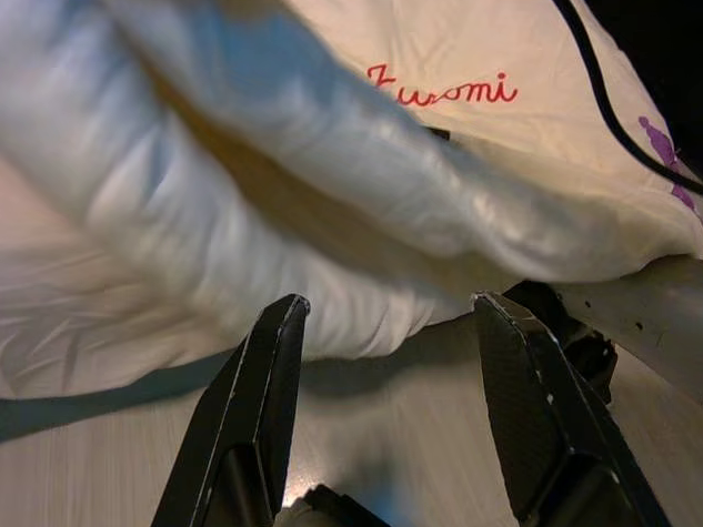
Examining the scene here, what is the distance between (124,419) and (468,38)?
24.98 inches

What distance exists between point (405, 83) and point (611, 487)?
0.406 meters

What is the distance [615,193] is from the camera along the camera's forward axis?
1.058ft

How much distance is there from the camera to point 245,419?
0.072 m

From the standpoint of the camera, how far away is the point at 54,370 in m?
0.411

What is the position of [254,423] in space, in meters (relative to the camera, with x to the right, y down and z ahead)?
(-0.015, 0.025, 0.072)

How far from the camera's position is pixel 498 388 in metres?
0.094

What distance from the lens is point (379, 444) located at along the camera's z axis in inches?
25.40

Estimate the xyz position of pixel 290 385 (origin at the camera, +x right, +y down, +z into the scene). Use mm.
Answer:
(-13, 26, 95)

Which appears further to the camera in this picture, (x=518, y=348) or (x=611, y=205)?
(x=611, y=205)

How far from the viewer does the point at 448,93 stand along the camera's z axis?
41.2 centimetres

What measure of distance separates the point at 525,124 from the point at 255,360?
1.241 feet

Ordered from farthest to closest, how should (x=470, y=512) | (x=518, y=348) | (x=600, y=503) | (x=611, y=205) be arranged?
(x=470, y=512), (x=611, y=205), (x=518, y=348), (x=600, y=503)

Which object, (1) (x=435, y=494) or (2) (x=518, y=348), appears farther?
(1) (x=435, y=494)

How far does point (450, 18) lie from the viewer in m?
0.395

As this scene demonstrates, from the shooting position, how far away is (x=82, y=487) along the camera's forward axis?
2.001 feet

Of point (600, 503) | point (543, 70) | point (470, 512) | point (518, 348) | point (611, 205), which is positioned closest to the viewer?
point (600, 503)

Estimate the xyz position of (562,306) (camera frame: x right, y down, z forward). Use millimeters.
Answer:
(188, 39, 406)

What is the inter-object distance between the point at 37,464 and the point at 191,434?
0.711 meters

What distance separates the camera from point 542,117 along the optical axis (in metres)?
0.395

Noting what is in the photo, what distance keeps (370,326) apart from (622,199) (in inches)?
7.95

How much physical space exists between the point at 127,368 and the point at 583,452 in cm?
45.8

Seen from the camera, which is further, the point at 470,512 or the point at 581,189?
the point at 470,512
